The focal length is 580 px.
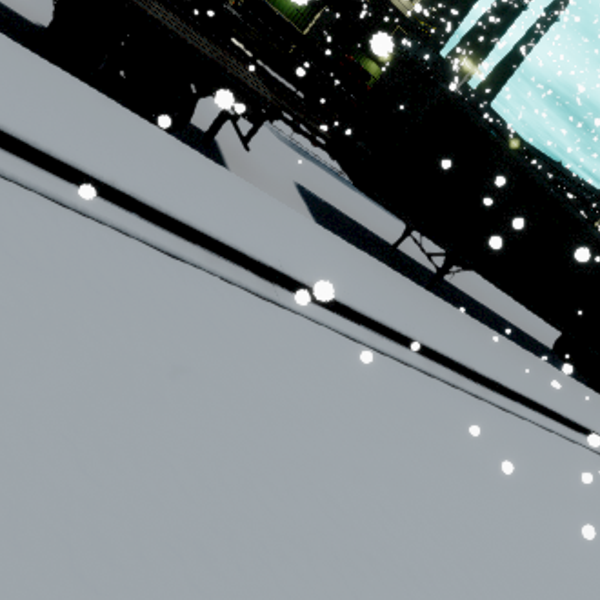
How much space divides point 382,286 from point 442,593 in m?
5.94

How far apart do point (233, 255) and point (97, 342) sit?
109 inches

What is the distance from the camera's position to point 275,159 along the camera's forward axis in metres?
15.1

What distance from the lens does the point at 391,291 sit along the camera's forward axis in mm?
10257

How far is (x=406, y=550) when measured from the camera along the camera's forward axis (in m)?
5.00

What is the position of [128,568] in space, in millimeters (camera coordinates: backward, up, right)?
(-3387, -1381, -856)

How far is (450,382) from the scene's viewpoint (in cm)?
908

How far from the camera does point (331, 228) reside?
1325 cm

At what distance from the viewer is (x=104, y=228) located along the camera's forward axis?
6118mm

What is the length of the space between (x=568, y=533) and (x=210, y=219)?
6164 mm

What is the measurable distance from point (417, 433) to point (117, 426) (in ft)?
12.8

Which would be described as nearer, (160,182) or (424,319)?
(160,182)

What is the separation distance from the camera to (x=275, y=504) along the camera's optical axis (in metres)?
4.45

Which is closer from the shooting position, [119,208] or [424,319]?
[119,208]

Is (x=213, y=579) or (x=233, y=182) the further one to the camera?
(x=233, y=182)

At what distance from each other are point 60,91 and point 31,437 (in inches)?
209

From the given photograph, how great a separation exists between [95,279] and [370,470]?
3.00m

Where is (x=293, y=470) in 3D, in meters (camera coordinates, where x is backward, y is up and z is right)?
(-4.92, -1.35, -0.01)

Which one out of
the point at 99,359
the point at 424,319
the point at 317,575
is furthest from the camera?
the point at 424,319

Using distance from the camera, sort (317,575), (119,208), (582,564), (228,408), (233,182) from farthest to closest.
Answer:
(233,182) > (582,564) > (119,208) > (228,408) > (317,575)

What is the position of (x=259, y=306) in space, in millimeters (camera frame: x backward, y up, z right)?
(-6935, -43, -420)

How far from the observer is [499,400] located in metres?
9.97

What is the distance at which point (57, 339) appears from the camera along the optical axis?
443 centimetres
